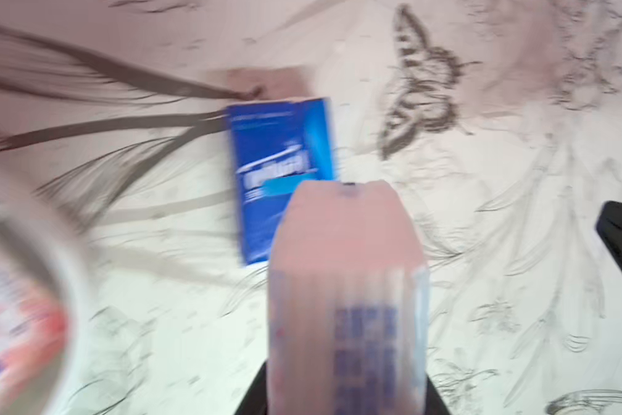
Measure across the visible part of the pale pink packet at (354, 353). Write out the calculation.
Real size ~ 2.6 cm
Endpoints: (268, 353), (425, 354)
Size in the image = sqrt((425 - 268)**2 + (354 - 353)**2) = 157 px
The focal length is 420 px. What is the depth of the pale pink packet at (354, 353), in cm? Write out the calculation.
Depth = focal length * real size / size in the image = 420 * 2.6 / 157 = 7.0 cm
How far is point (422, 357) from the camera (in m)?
0.069
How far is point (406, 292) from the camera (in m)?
0.066
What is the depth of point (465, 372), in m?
0.263
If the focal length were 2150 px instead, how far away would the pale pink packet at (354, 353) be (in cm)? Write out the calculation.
Depth = focal length * real size / size in the image = 2150 * 2.6 / 157 = 35.6 cm
